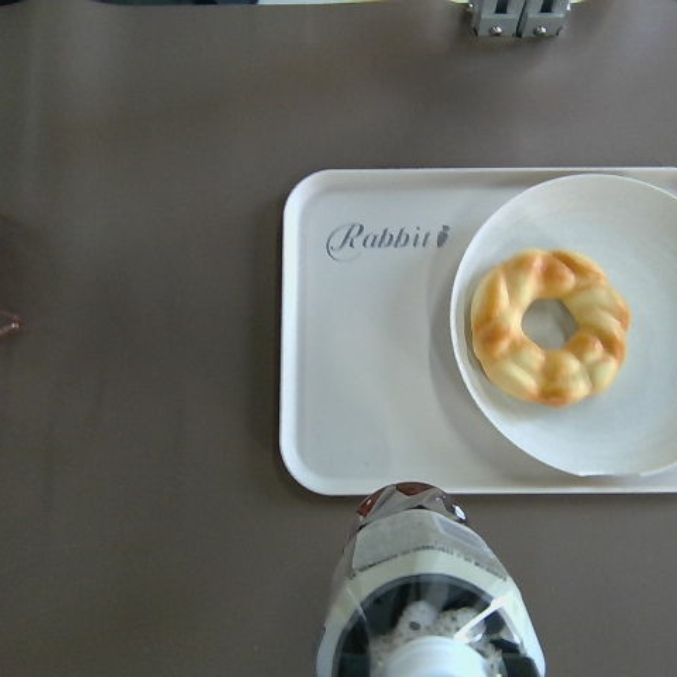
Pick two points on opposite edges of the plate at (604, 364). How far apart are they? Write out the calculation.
Real size ≈ 20.0 cm
Edges: (599, 175), (607, 474)
Size in pixels = √((607 - 599)² + (474 - 175)²) = 299 px
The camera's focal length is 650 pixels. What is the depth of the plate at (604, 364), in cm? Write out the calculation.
Distance from the camera = focal length × real size / size in pixels = 650 × 20.0 / 299 = 43.5 cm
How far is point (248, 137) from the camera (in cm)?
47.7
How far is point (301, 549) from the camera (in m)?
0.425
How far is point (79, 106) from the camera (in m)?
0.482
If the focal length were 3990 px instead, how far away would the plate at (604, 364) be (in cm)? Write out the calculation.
Distance from the camera = focal length × real size / size in pixels = 3990 × 20.0 / 299 = 266.9 cm
